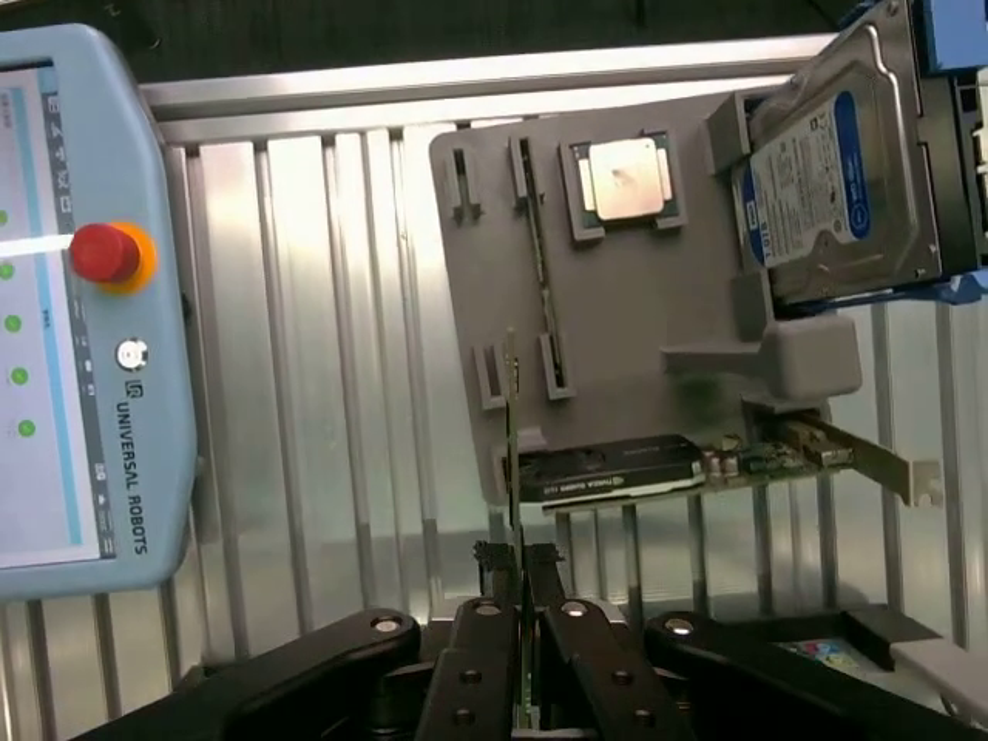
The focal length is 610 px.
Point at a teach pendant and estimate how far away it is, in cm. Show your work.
Pixel: (79, 388)
Opposite edges: (98, 31), (98, 592)
Size in the image = 592 - 31 = 561 px
True size ≈ 29.3 cm
Distance from the camera = focal length × true size / size in the image = 610 × 29.3 / 561 = 31.9 cm
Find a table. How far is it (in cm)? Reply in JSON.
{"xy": [323, 309], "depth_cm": 35.5}
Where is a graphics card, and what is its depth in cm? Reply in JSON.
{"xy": [618, 465], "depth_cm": 28.7}
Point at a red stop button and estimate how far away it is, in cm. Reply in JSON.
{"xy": [105, 252], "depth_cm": 29.0}
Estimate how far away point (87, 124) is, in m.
0.310
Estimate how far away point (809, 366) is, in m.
0.214
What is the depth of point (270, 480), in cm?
35.7
